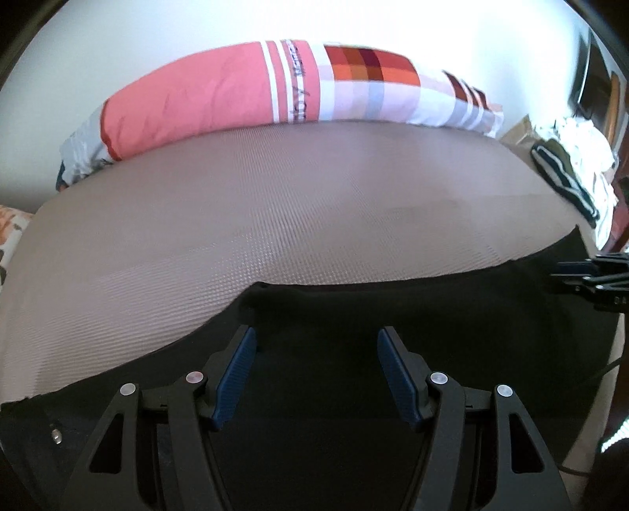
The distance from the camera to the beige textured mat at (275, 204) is 223mm.
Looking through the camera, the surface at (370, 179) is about 260mm away.
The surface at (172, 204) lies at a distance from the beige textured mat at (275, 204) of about 114mm.
